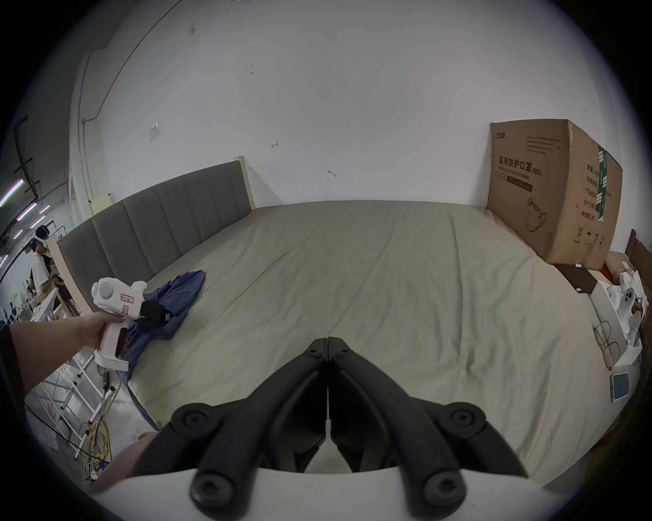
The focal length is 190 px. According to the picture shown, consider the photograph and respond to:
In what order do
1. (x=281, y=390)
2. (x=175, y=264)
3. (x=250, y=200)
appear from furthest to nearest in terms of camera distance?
1. (x=250, y=200)
2. (x=175, y=264)
3. (x=281, y=390)

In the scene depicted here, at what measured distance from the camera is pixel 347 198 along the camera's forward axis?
1084 millimetres

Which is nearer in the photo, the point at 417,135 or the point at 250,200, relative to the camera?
the point at 417,135

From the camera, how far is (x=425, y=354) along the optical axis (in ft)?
0.84

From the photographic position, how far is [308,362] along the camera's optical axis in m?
0.08

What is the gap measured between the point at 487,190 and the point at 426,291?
0.94 m

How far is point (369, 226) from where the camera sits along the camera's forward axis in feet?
2.32

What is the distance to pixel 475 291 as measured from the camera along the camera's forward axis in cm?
34.4

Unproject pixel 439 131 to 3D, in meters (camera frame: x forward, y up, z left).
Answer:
(0.732, 0.665, -0.582)

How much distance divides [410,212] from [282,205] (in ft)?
2.65

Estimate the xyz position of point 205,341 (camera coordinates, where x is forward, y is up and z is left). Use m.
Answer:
(0.324, -0.166, 0.247)

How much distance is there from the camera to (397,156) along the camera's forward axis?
0.88 meters

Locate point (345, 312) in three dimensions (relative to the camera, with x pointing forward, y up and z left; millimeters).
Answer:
(359, -100, -38)

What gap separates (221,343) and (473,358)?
0.45 meters

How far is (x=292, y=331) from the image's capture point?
0.34 meters

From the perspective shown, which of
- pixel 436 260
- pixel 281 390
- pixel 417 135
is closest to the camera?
pixel 281 390

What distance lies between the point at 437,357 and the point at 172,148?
7.157ft

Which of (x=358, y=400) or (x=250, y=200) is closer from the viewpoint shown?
(x=358, y=400)

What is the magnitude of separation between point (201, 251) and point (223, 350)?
59.9 cm

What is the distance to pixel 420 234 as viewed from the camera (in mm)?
606

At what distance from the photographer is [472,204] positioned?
34.14 inches

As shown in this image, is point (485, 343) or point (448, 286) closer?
point (485, 343)

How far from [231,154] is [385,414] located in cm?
148.9
